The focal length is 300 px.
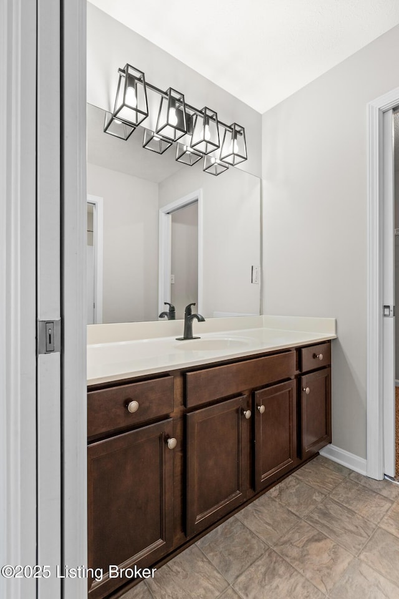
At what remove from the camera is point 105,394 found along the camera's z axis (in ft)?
3.13

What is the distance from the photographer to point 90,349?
1449 mm

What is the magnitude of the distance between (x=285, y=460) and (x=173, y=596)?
0.82 metres

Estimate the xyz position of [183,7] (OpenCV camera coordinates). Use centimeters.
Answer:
(-8, -148, 154)

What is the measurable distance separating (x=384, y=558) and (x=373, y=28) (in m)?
2.56

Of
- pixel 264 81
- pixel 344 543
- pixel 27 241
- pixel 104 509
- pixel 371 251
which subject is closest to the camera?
pixel 27 241

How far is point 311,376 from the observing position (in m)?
1.79

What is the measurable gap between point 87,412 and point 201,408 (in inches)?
18.9

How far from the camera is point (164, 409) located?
1.10 meters

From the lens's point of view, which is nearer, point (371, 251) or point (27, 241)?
point (27, 241)

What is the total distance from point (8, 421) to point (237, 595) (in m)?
1.02

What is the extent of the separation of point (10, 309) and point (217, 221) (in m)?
1.65

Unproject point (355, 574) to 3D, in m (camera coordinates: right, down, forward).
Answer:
(0.58, 1.03, 1.13)

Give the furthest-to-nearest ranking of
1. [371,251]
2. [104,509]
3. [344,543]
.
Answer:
[371,251]
[344,543]
[104,509]

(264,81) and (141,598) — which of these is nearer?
(141,598)

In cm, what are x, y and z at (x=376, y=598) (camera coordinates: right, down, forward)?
(61, 103, 104)

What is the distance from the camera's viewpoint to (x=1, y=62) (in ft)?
2.27

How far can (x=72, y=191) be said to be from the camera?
2.40 ft

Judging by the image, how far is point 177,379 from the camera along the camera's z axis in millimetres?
1159

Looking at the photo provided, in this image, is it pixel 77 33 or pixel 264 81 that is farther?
pixel 264 81

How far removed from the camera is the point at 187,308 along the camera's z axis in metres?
1.86

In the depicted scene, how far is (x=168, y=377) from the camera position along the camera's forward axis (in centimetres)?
112

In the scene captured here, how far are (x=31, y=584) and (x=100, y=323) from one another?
102cm
